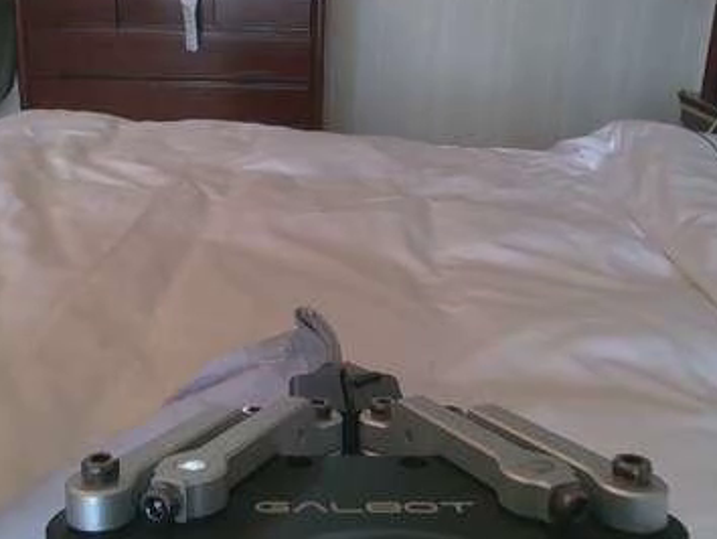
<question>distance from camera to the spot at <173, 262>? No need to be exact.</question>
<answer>86 cm</answer>
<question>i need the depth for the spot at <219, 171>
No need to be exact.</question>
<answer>122 cm</answer>
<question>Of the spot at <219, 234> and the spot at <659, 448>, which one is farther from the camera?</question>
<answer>The spot at <219, 234></answer>
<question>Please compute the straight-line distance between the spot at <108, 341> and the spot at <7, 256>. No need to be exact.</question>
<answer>24 cm</answer>
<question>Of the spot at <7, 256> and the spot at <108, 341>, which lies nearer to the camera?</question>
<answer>The spot at <108, 341></answer>
